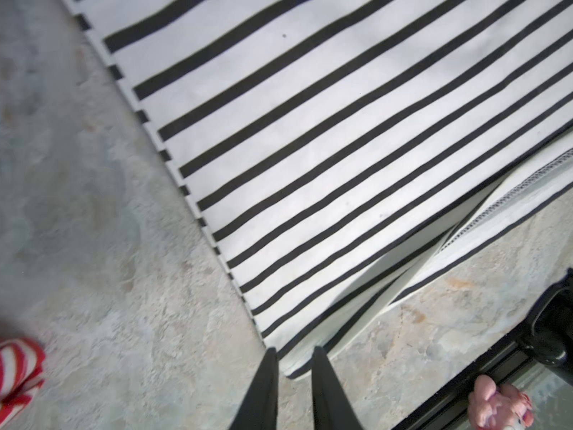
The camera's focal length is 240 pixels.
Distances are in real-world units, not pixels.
Prompt: how far point <125, 198> from point <44, 410>
Response: About 0.147 metres, straight-line.

Prompt: how far point <383, 141> from point <396, 16>
Response: About 0.060 metres, straight-line.

Prompt: how far point <295, 273> from point <463, 254>
Response: About 0.136 metres, straight-line.

Prompt: How much further away from here is point <44, 410> than point <125, 198>?
Response: Point <44, 410> sits 0.027 metres further back.

Prompt: Is the camera closer to point <383, 141> than to point <463, 254>?
Response: Yes

